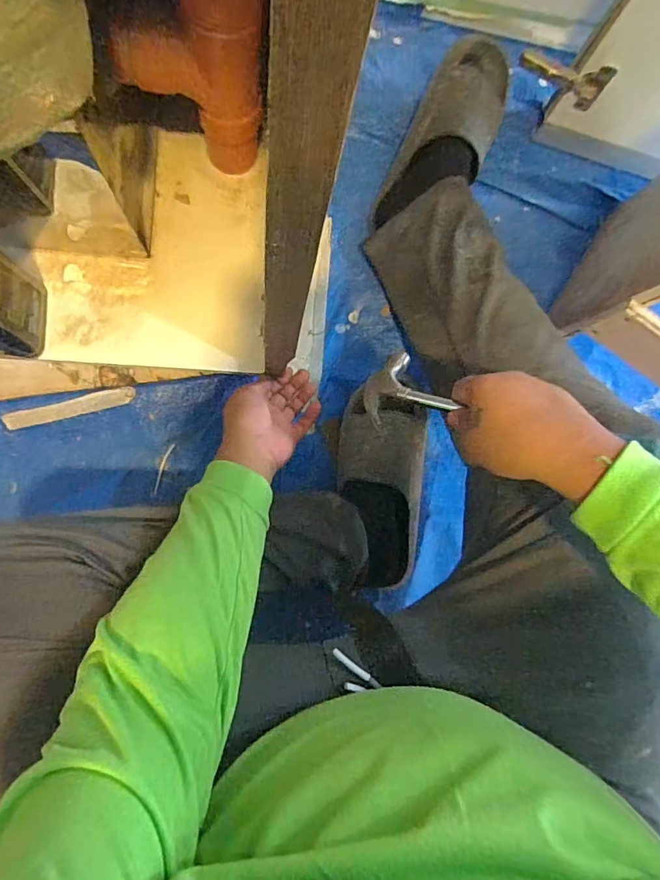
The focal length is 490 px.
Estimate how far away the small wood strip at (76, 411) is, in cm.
64.0
